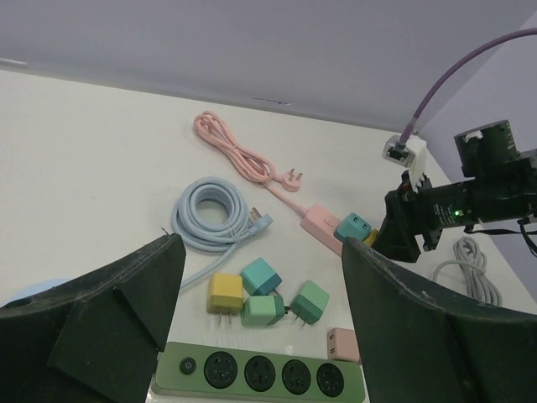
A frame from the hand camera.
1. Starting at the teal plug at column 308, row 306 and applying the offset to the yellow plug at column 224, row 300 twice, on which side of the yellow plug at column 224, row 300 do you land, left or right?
left
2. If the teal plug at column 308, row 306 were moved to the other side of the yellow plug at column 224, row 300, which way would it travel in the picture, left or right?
left
